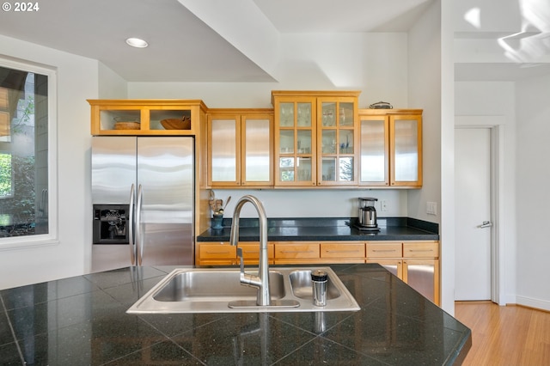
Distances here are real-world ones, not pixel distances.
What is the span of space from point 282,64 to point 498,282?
3579 mm

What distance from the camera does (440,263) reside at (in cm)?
249

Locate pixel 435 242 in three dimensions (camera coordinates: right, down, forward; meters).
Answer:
(1.48, 0.55, 2.50)

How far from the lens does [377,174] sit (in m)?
2.84

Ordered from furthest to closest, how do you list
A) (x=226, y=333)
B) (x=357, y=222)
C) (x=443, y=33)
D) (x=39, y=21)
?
1. (x=357, y=222)
2. (x=443, y=33)
3. (x=39, y=21)
4. (x=226, y=333)

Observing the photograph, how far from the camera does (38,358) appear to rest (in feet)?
2.36

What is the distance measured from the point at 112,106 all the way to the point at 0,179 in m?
1.09

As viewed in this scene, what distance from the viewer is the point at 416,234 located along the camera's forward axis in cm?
255

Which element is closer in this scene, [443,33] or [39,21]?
[39,21]

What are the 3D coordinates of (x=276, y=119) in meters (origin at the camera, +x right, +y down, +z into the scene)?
(0.01, -0.65, 2.78)

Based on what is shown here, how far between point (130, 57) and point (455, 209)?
3.91 meters

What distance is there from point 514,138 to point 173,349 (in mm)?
4085

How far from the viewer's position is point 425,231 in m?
2.68

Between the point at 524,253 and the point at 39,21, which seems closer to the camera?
the point at 39,21

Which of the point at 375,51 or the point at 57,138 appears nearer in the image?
the point at 57,138

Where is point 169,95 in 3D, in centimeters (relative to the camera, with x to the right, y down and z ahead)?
(-124, -103, 320)

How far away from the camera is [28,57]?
2.38 m

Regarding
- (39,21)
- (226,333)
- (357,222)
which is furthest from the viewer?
(357,222)

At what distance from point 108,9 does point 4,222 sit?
198 cm

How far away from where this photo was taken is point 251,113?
2.86 m

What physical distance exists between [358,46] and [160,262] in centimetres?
316

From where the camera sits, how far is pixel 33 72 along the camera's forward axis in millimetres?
2479

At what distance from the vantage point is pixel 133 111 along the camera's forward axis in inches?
105
